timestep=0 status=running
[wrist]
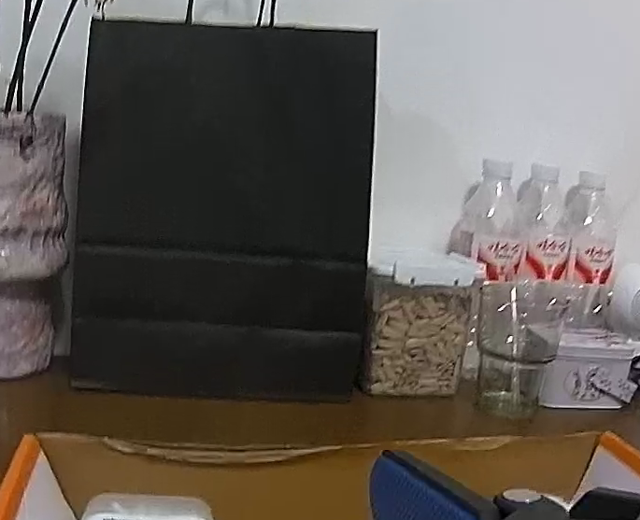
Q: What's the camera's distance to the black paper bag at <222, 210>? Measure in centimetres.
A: approx. 58.5 cm
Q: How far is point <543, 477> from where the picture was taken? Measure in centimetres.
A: approx. 38.2 cm
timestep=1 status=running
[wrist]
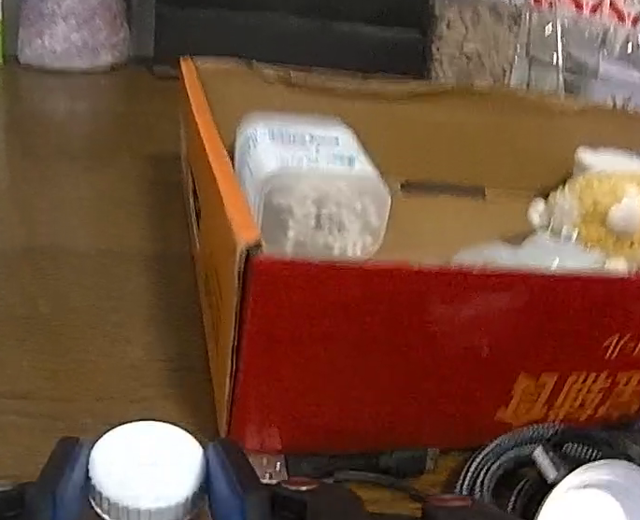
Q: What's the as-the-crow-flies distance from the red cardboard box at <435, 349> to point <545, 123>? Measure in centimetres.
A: approx. 27.8 cm
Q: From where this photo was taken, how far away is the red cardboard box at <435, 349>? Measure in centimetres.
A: approx. 19.4 cm
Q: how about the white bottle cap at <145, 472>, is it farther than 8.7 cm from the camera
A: yes
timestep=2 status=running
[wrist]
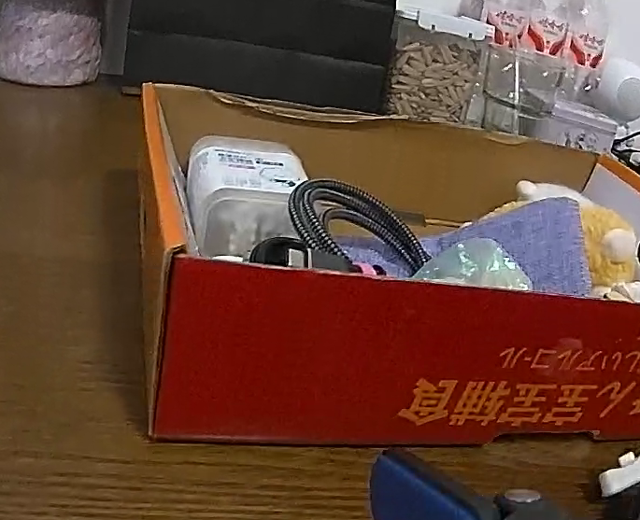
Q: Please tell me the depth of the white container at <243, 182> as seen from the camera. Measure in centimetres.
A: approx. 34.5 cm
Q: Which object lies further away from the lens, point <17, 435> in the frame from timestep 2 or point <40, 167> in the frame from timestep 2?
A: point <40, 167> in the frame from timestep 2
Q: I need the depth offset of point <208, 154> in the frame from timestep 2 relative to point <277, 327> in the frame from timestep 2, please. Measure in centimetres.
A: approx. 16.3 cm
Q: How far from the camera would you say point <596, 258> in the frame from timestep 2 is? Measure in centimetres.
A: approx. 37.2 cm
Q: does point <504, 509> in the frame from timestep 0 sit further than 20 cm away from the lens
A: no
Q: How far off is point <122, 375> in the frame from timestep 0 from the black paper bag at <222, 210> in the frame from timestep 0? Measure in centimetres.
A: approx. 16.8 cm
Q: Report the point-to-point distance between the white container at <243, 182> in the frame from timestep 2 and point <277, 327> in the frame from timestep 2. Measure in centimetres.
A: approx. 15.0 cm
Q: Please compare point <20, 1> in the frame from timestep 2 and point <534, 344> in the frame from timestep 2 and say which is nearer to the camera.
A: point <534, 344> in the frame from timestep 2
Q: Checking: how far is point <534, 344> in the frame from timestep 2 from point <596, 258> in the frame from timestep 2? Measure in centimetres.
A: approx. 15.9 cm
